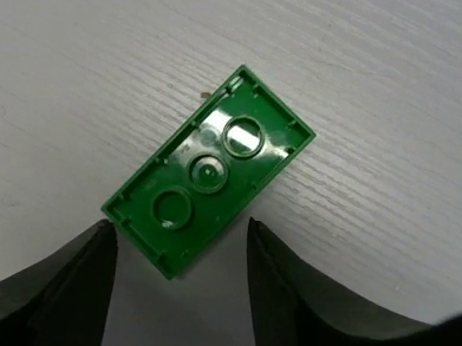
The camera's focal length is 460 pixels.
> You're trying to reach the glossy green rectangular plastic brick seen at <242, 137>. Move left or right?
right
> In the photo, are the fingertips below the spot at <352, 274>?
no
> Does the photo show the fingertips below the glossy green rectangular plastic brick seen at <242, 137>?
yes
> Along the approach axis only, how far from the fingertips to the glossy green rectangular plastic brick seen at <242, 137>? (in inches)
0.6 in
